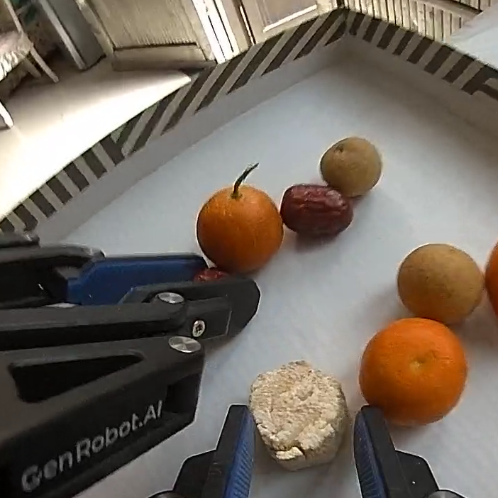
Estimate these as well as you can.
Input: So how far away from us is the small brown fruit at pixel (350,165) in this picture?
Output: 16.0 centimeters
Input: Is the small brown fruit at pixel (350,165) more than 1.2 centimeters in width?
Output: Yep
